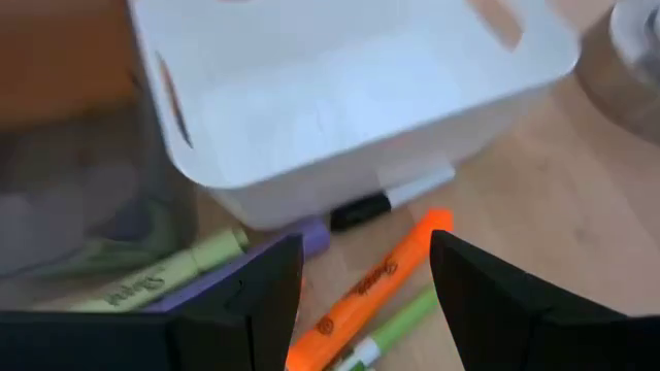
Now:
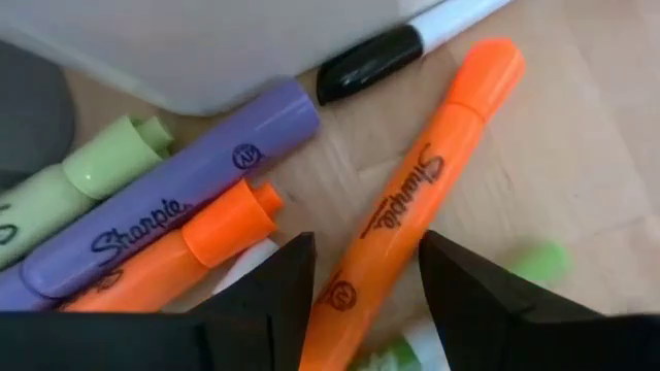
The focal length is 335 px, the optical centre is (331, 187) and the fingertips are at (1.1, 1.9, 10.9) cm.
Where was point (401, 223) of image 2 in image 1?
[368, 294]
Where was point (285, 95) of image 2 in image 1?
[313, 225]
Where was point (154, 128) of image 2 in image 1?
[242, 235]
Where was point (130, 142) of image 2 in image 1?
[229, 241]
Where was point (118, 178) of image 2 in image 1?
[218, 260]
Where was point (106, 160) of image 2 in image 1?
[215, 249]
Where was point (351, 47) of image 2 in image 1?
[351, 203]
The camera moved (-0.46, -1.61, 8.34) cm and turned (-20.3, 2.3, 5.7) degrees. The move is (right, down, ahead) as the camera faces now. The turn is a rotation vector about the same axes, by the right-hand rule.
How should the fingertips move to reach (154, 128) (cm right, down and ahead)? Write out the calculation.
Same point in image 1: (242, 235)
Lens distortion: small
Without the rotation = (242, 235) rotated by (20.3, -2.3, -5.7) degrees = (226, 125)
Shift in x = 226 − 154 = 72 px
Pixels from centre = 226 − 331 = -105 px
Depth = (focal length × move right − pixels from centre × move ahead) ÷ shift = (335 × (-0.46) − (-105) × 8.34) ÷ 72 = (-154.1 − (-875.7)) ÷ 72 = 721.6 ÷ 72 = 10.0 cm
Right of the camera = (x − centre x) × depth ÷ focal length = (154 − 331) × 10.0 ÷ 335 = -5.3 cm
Down from the camera = (y − centre y) × depth ÷ focal length = (128 − 187) × 10.0 ÷ 335 = -1.8 cm
From the fingertips = (right, down, depth) − fingertips = (-5.3, -1.8, 10.0) − (1.1, 1.9, 10.9) = (-6.4, -3.7, -0.9) cm
Between the fingers? no
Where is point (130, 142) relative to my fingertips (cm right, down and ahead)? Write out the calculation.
Same point in image 1: (229, 241)
Lens distortion: small
Without the rotation = (229, 241) rotated by (20.3, -2.3, -5.7) degrees = (214, 132)
Shift in x = 214 − 130 = 84 px
Pixels from centre = 214 − 331 = -117 px
Depth = (focal length × move right − pixels from centre × move ahead) ÷ shift = (335 × (-0.46) − (-117) × 8.34) ÷ 84 = (-154.1 − (-975.78)) ÷ 84 = 821.68 ÷ 84 = 9.8 cm
Right of the camera = (x − centre x) × depth ÷ focal length = (130 − 331) × 9.8 ÷ 335 = -5.9 cm
Down from the camera = (y − centre y) × depth ÷ focal length = (142 − 187) × 9.8 ÷ 335 = -1.3 cm
From the fingertips = (right, down, depth) − fingertips = (-5.9, -1.3, 9.8) − (1.1, 1.9, 10.9) = (-7.0, -3.2, -1.1) cm
Between the fingers? no
